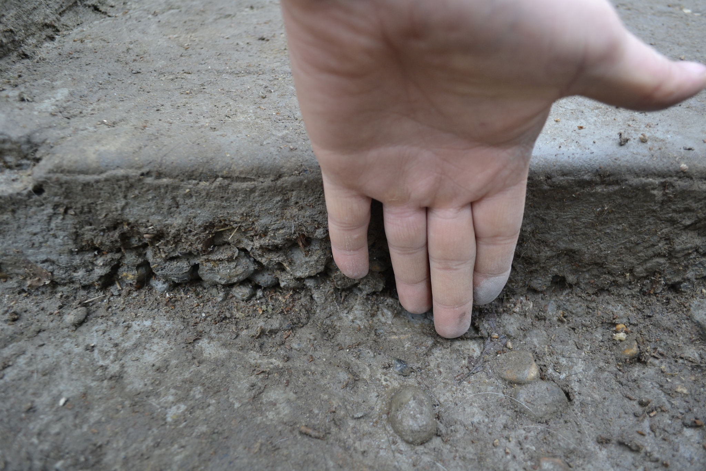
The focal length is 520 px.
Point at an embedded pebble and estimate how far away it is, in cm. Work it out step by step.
Location: (412, 415)
Edge pixels: (403, 386), (421, 443)
Size in the image = sqrt((421 - 403)^2 + (443 - 386)^2) = 60 px
Actual size: about 3.2 cm
Distance = focal length * actual size / size in the image = 520 * 3.2 / 60 = 27.7 cm
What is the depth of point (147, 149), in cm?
27.9
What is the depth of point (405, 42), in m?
0.21
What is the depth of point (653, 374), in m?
0.30
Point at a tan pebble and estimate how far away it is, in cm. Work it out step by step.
Location: (517, 367)
Edge pixels: (497, 362), (538, 373)
Size in the image = sqrt((538 - 497)^2 + (373 - 362)^2) = 42 px
Actual size: about 2.5 cm
Distance = focal length * actual size / size in the image = 520 * 2.5 / 42 = 31.0 cm
